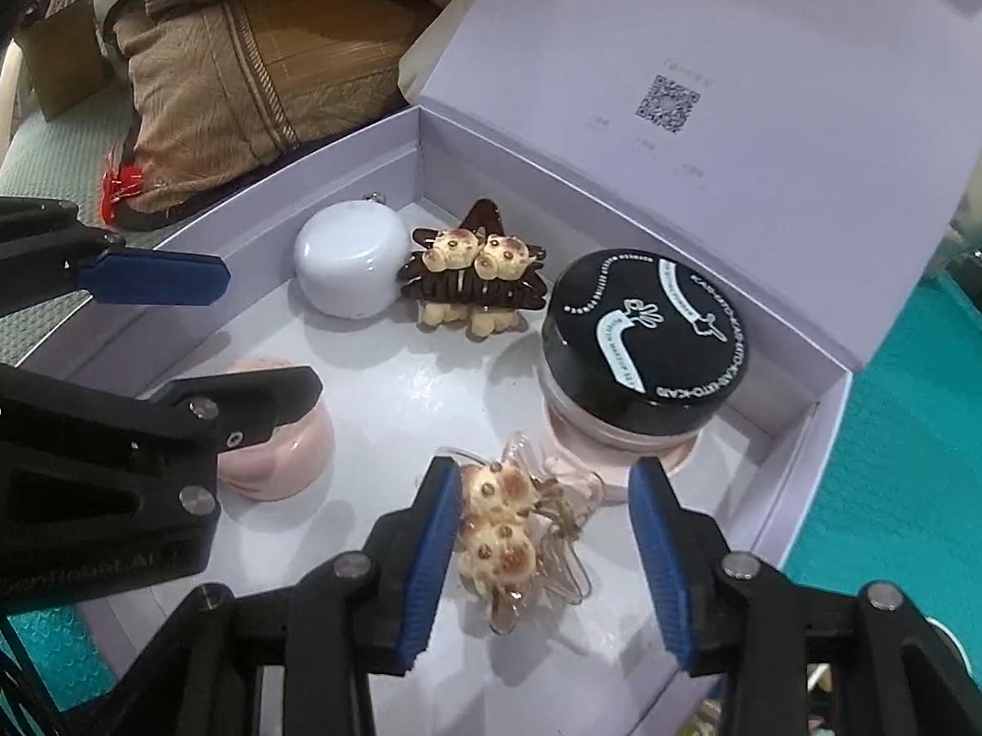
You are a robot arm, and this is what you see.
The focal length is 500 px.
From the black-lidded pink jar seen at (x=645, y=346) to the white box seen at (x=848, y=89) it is 120 mm.
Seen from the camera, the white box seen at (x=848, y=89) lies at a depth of 138 mm.
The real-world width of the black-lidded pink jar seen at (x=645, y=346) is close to 62 mm.
